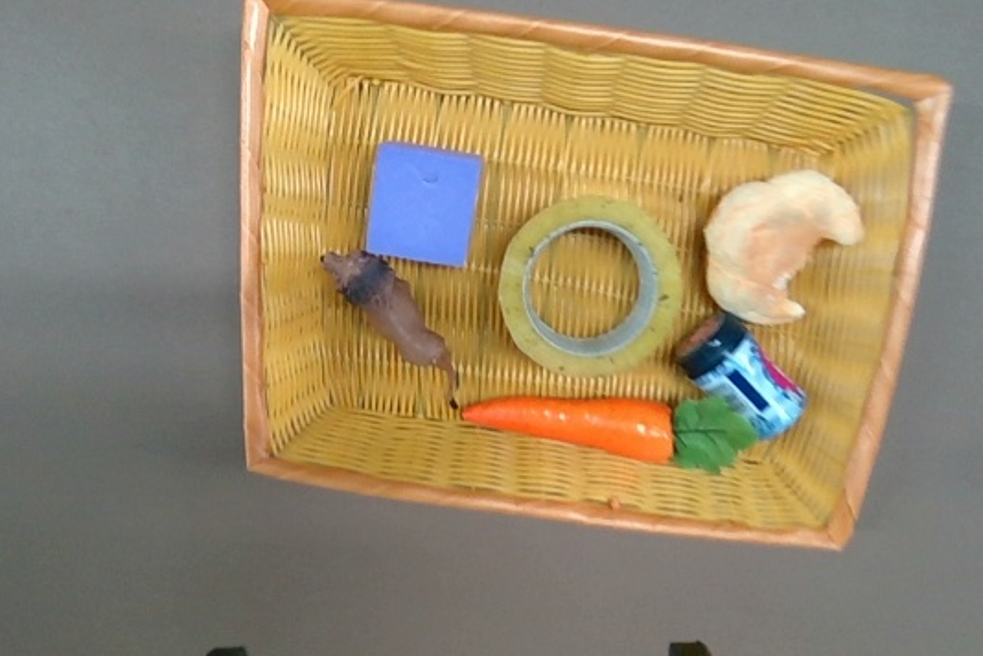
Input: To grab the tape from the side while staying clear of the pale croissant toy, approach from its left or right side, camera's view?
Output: Left.
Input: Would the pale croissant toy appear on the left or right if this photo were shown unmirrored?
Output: Right.
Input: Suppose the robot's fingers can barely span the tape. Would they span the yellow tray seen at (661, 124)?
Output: No.
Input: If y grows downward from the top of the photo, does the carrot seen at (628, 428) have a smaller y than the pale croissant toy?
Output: No.
